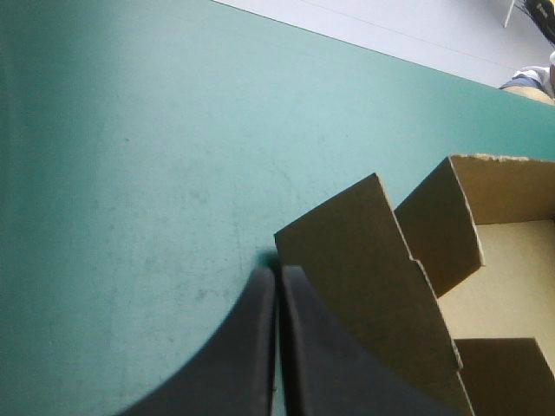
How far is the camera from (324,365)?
0.235ft

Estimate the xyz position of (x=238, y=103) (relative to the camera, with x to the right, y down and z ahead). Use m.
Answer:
(-0.036, -0.084, 0.431)

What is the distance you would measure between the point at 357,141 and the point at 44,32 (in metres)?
0.320

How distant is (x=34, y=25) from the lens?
0.381m

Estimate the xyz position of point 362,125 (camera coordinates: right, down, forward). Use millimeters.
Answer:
(103, -71, 495)

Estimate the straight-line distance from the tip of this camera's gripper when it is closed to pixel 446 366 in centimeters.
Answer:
13.0

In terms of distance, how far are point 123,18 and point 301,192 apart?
0.824 feet

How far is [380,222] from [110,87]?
10.32 inches

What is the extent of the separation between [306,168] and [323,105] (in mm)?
106

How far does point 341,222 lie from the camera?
0.898 ft

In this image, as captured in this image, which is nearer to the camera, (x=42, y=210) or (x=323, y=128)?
(x=42, y=210)

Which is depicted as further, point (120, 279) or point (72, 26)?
point (72, 26)

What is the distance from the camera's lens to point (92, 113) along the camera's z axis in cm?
35.1

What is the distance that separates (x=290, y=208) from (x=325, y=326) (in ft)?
0.961

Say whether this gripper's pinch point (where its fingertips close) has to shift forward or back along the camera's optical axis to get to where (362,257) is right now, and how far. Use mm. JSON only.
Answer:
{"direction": "forward", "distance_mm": 135}

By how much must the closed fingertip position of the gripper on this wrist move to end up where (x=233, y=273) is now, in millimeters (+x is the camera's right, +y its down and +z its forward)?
(-32, 33, 200)

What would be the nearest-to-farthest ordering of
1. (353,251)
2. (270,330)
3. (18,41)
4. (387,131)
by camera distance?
1. (270,330)
2. (353,251)
3. (18,41)
4. (387,131)

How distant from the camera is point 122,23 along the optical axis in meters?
0.429

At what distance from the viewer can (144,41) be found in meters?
0.428

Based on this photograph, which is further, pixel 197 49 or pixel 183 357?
pixel 197 49

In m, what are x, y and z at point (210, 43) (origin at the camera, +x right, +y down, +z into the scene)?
(-0.069, -0.156, 0.468)

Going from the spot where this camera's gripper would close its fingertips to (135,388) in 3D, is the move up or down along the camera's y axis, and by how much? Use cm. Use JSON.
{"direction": "down", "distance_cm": 8.6}

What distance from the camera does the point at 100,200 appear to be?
0.310m

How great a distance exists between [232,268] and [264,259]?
0.094 feet

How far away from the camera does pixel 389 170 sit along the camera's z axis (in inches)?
18.36

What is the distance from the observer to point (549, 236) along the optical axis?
51.7cm

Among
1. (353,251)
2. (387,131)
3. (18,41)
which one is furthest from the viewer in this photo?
(387,131)
